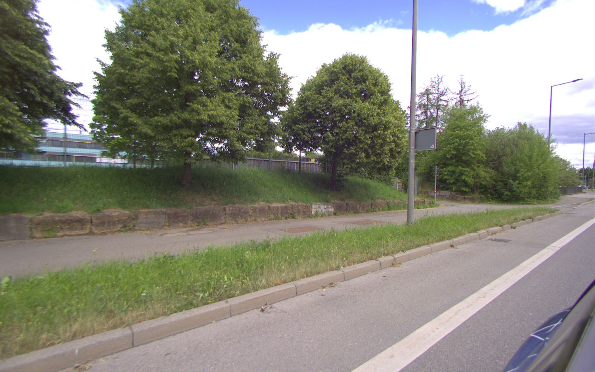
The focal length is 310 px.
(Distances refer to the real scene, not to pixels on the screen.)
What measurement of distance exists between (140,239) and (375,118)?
1141 cm

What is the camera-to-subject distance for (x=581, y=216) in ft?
48.7

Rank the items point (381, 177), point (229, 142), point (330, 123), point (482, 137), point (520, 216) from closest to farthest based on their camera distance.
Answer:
1. point (229, 142)
2. point (520, 216)
3. point (330, 123)
4. point (381, 177)
5. point (482, 137)

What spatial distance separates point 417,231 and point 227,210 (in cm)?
736

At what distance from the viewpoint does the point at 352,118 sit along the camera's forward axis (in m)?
17.2

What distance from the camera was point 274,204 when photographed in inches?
558

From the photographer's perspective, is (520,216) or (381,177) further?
(381,177)

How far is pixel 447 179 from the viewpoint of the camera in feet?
94.9

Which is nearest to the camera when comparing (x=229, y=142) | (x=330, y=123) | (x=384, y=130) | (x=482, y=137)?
(x=229, y=142)

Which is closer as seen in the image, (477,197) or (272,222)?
(272,222)

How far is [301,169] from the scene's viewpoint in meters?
20.7

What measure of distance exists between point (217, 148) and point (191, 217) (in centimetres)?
269

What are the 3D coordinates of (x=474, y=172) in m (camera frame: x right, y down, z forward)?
(16.18, -0.88, 27.52)

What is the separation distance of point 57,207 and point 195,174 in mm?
5925

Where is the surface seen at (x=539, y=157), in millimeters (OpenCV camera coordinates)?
(21478, -2044, 26798)

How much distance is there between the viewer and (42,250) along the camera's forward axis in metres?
7.20

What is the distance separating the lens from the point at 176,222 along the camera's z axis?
1106 cm

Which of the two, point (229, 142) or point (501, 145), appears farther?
point (501, 145)

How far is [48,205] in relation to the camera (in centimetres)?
938

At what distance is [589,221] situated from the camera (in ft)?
41.3

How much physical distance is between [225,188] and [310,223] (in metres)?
4.52

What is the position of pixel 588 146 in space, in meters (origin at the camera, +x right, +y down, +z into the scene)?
(51.16, -5.99, 53.27)

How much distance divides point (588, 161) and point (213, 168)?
219 feet
